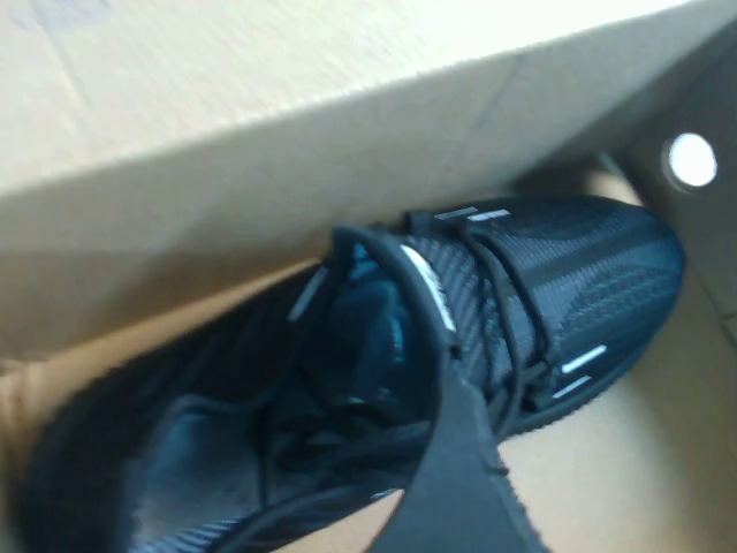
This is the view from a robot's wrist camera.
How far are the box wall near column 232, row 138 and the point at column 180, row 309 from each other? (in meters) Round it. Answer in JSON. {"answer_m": 0.12}
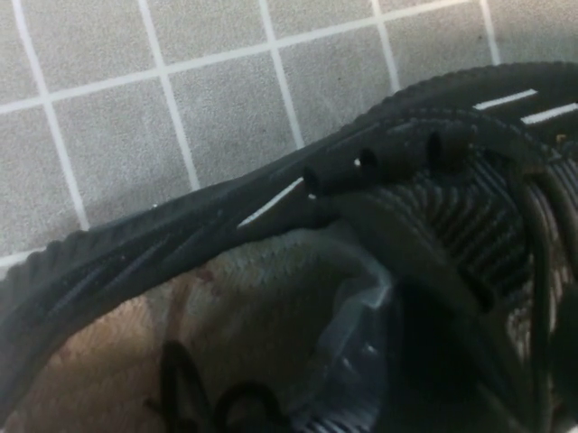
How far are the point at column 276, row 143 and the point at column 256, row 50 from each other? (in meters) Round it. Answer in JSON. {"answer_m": 0.03}
